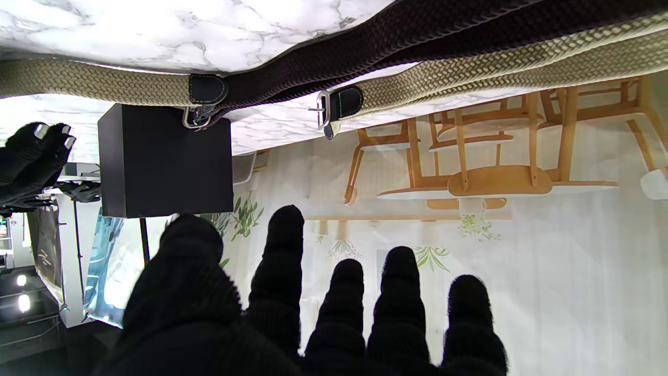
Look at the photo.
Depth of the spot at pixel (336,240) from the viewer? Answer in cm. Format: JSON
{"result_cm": 72}
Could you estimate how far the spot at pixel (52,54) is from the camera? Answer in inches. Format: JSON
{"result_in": 9}
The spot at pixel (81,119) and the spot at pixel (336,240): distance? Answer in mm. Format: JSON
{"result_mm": 537}
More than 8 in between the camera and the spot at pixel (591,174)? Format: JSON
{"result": true}
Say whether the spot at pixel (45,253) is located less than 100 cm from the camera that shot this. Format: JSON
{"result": false}
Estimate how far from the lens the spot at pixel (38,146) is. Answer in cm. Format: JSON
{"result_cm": 27}
